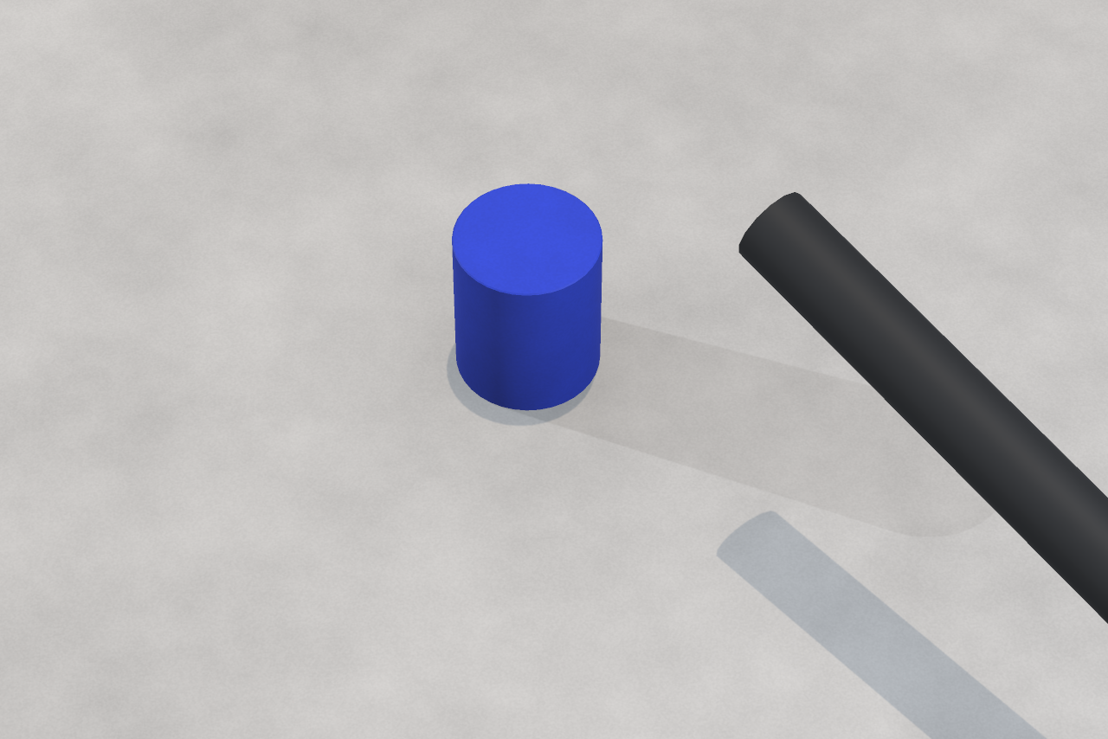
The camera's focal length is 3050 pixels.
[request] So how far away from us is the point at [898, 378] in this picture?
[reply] Estimated at 76.3 cm.
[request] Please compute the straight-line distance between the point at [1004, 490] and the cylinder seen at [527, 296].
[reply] About 16.7 cm apart.
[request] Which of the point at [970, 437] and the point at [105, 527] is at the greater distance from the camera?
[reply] The point at [105, 527], it's more distant.
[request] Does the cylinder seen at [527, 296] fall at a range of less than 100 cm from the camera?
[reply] yep
